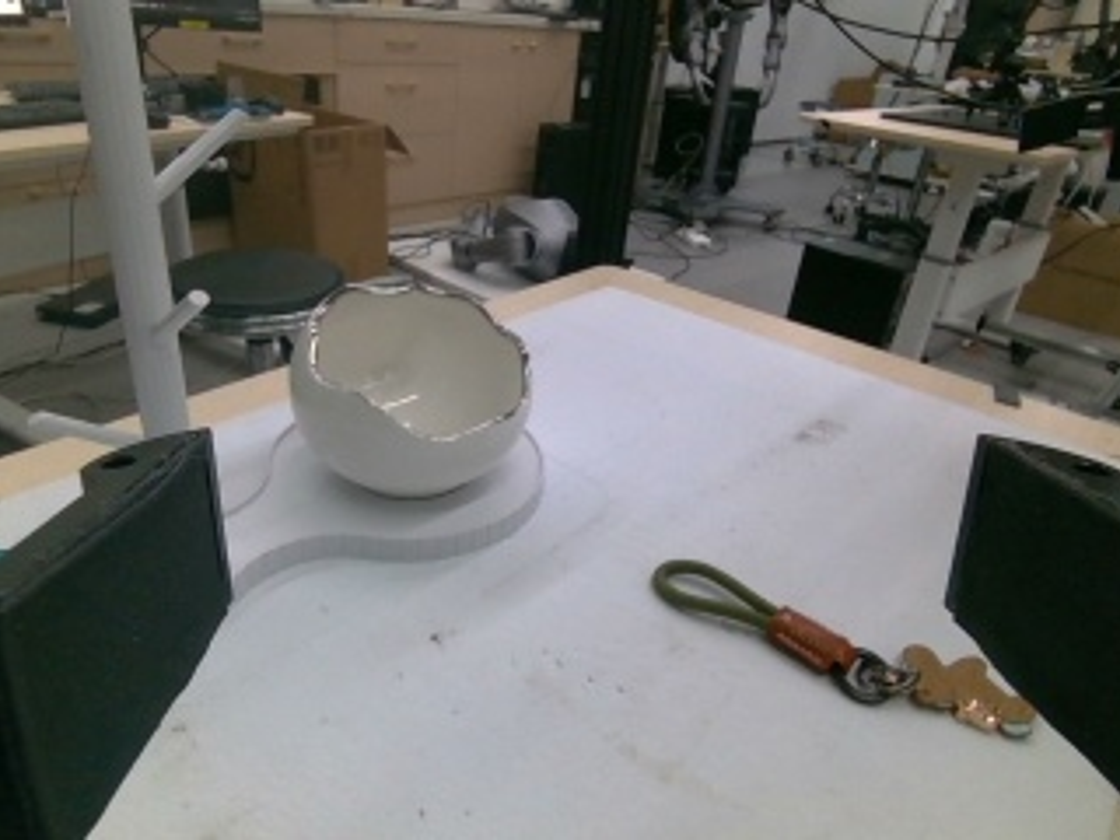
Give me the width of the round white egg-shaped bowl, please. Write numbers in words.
thirteen centimetres
